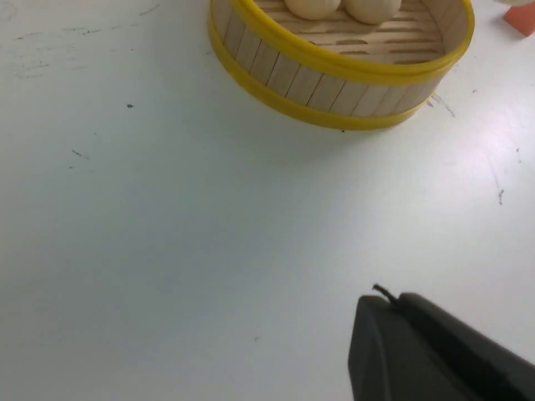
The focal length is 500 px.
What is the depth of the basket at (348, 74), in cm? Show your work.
Actual size ≈ 18.1 cm
Opposite edges: (223, 64), (452, 64)
Size in pixels = 452 − 223 = 229 px
Depth = focal length × actual size / size in pixels = 500 × 18.1 / 229 = 39.5 cm
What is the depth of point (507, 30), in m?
0.559
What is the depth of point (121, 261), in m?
0.321
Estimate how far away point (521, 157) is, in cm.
45.0
